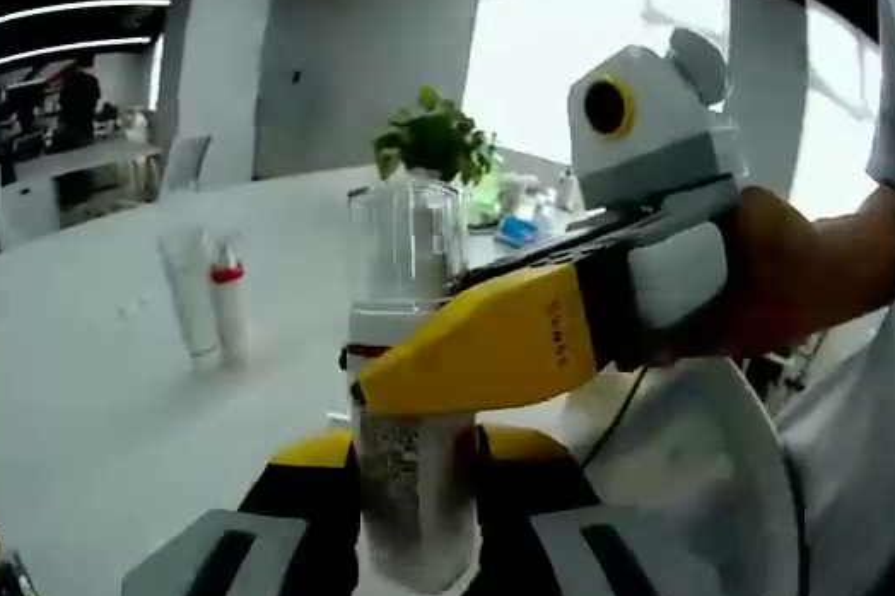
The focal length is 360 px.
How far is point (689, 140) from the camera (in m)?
0.095
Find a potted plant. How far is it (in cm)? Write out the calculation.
Position in the image: (436, 142)
Edges: (392, 117), (467, 185)
Size in the image = sqrt((467 - 392)^2 + (185 - 117)^2) = 101 px
Physical size: about 31.5 cm
Depth = focal length * physical size / size in the image = 360 * 31.5 / 101 = 112.3 cm
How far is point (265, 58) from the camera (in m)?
3.098
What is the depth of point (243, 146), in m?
2.693
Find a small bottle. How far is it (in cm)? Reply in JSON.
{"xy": [228, 272], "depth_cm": 35.9}
